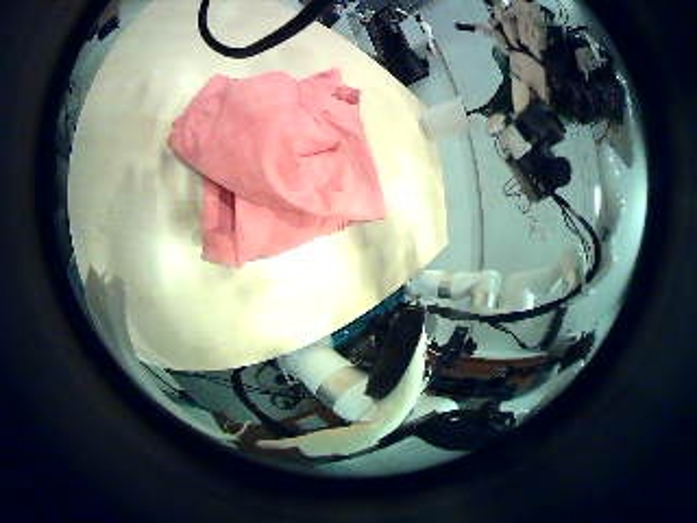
Work out which of point x=449, y=77 and point x=218, y=125 is closer to the camera.
Answer: Point x=218, y=125 is closer.
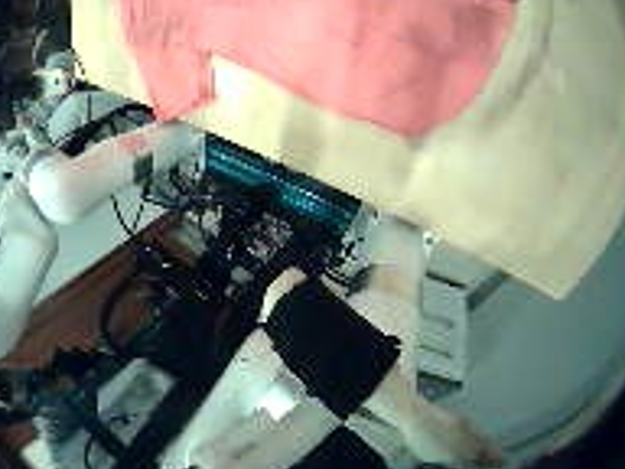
Work out which of point x=255, y=369 and point x=76, y=167 is closer to the camera.
Answer: Point x=255, y=369 is closer.
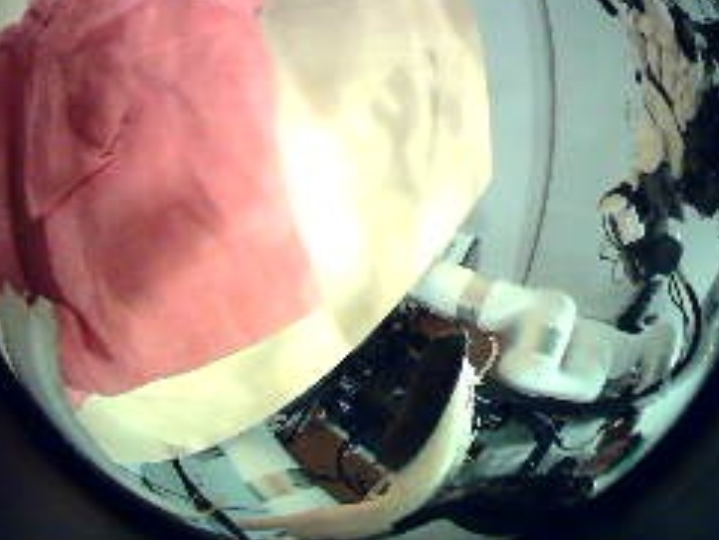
Work out which of point x=234, y=28 and point x=398, y=264 is closer to the camera.
Answer: Point x=234, y=28 is closer.
